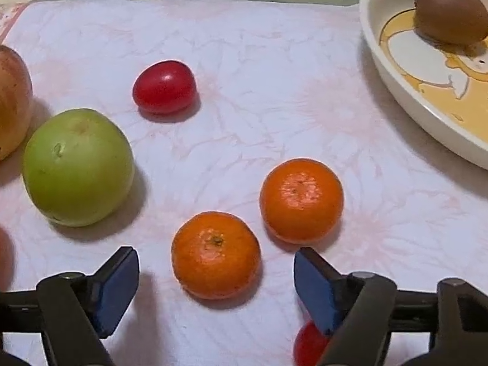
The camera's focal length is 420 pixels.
If each half of the frame held a separate inventory, which half's inventory, right or left, would contain the kiwi? Format: JSON
Answer:
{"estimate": "right"}
Moving straight at a fixed speed, which of the kiwi or the small mandarin @ x=216, y=255 would take the camera fewer seconds to touch? Format: JSON
Answer:
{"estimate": "the small mandarin"}
Counting items across the picture from one side, which side, left or right, should you count from for the small mandarin @ x=216, y=255 to be counted before the kiwi? Format: JSON
Answer:
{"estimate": "left"}
If someone denied that the small mandarin @ x=216, y=255 is farther from the camera than the kiwi, would they be wrong or right? Format: JSON
Answer:
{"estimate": "right"}
